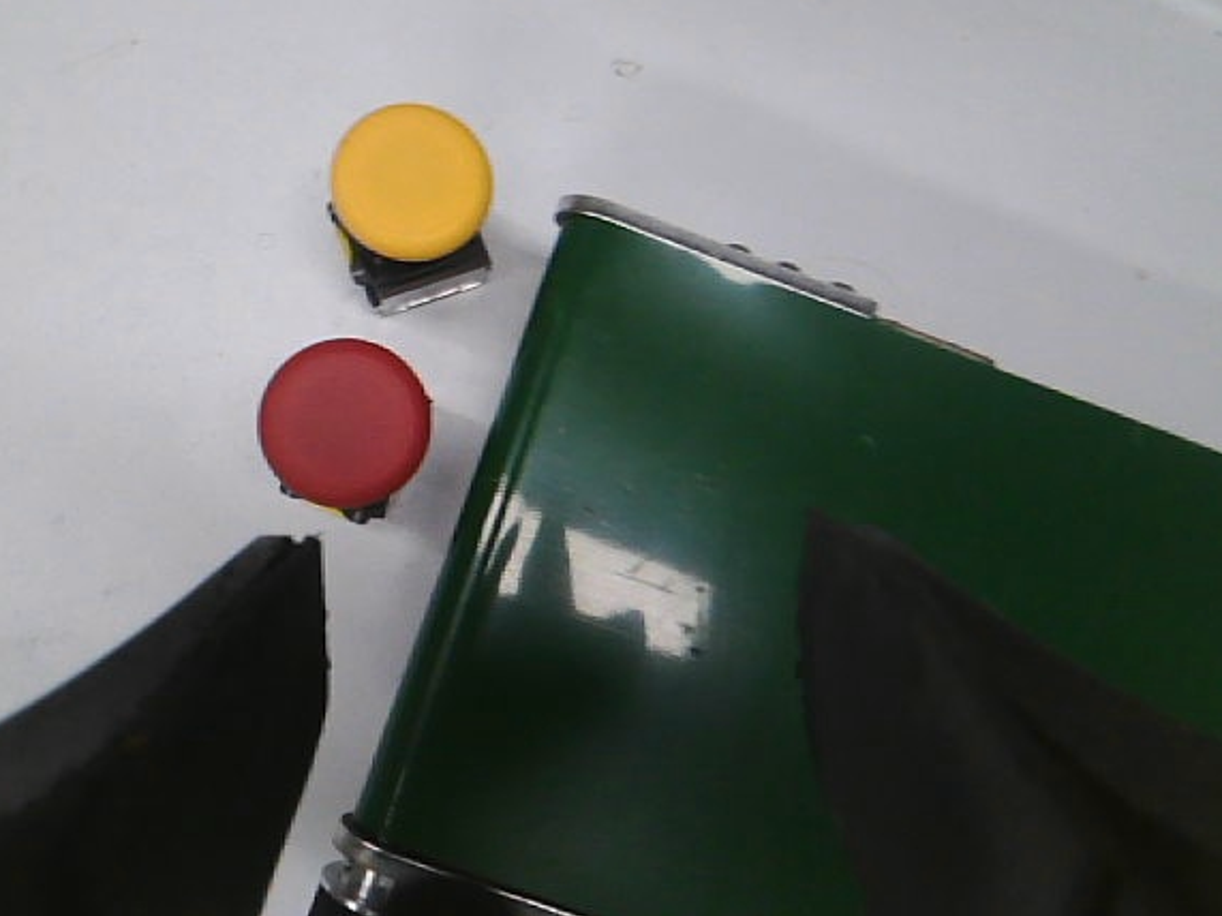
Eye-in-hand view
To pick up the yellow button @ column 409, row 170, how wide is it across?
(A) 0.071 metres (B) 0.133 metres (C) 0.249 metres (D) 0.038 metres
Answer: D
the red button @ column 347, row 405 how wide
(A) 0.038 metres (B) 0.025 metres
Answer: A
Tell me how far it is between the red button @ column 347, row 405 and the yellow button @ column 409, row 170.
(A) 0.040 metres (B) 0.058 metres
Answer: B
